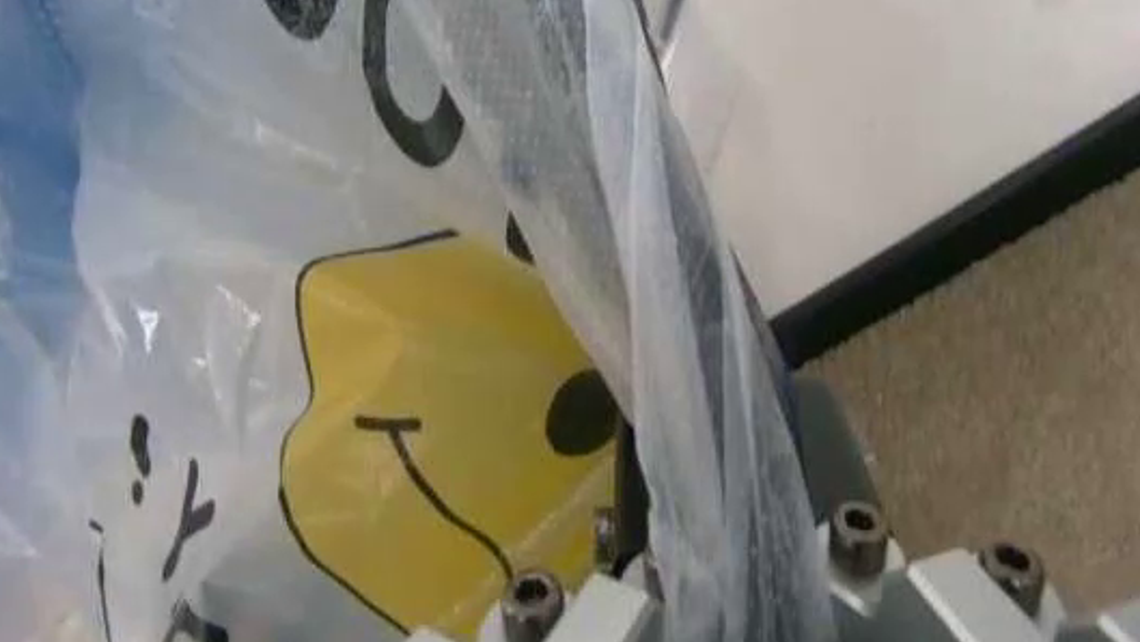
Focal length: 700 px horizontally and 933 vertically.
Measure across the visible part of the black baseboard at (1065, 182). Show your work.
True span: about 4.2 cm
Edge pixels: (1047, 153), (1076, 200)
Span in pixels = sqrt((1076 - 1047)^2 + (200 - 153)^2) = 55 px
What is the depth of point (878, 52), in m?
0.430
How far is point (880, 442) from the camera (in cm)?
52.1
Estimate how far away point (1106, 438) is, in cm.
45.8
